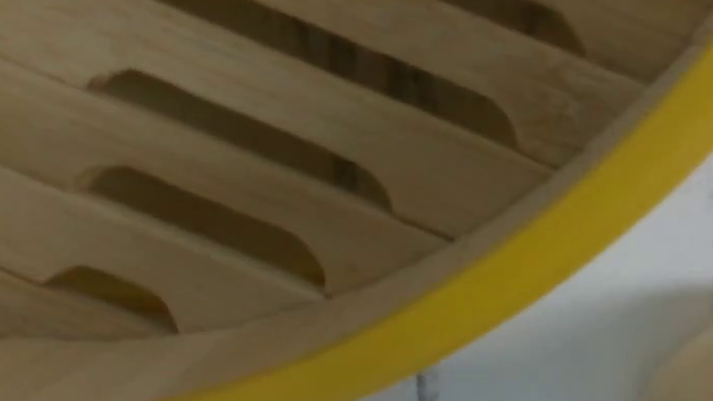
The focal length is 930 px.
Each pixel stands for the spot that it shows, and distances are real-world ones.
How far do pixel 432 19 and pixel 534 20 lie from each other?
13 millimetres

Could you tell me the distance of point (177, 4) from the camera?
5.05 inches

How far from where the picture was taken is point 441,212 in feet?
0.402

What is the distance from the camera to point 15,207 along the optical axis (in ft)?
0.441

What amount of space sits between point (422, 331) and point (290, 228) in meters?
0.045

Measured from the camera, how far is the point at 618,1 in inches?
4.43

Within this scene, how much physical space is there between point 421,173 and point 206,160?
29 millimetres

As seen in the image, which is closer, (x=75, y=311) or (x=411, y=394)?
(x=75, y=311)

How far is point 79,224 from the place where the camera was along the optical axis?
0.133 metres

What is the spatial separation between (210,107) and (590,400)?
0.077m

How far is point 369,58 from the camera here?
0.409 feet

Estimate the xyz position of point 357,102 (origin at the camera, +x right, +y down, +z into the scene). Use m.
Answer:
(0.000, -0.013, 0.123)

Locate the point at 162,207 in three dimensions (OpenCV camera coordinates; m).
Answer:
(-0.027, 0.001, 0.134)

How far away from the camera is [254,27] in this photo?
12.7 cm

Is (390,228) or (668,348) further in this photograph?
(668,348)

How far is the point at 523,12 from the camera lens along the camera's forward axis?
12.0 centimetres

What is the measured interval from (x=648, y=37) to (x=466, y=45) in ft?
0.073

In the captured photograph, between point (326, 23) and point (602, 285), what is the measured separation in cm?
6.2

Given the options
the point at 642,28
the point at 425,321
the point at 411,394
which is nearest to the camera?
the point at 425,321

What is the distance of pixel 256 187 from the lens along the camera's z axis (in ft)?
0.421

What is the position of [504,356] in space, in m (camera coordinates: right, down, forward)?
(0.025, 0.026, 0.154)

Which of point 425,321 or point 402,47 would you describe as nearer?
point 425,321

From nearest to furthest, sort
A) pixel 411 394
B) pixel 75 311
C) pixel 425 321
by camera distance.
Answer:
pixel 425 321 → pixel 75 311 → pixel 411 394
